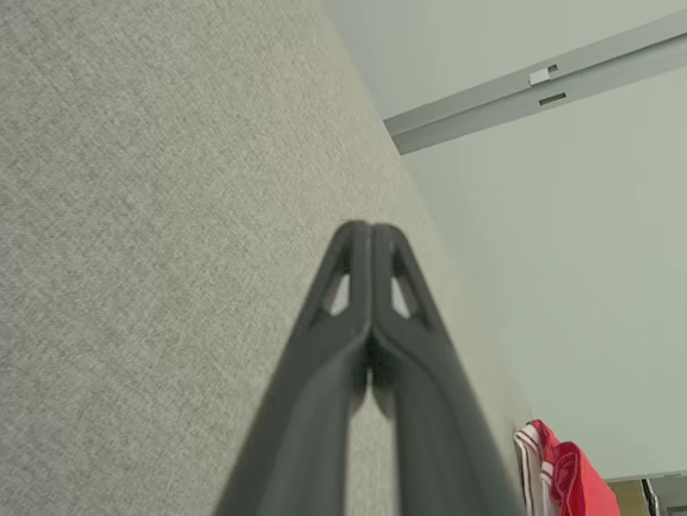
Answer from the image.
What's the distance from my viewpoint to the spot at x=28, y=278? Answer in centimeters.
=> 15.7 centimeters
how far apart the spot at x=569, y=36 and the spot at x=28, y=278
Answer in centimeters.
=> 68.1 centimeters
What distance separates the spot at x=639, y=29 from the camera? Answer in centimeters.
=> 65.6 centimeters
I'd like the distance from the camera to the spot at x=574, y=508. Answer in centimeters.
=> 48.8 centimeters
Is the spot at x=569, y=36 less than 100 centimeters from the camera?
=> Yes
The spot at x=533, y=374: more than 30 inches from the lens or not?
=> Yes
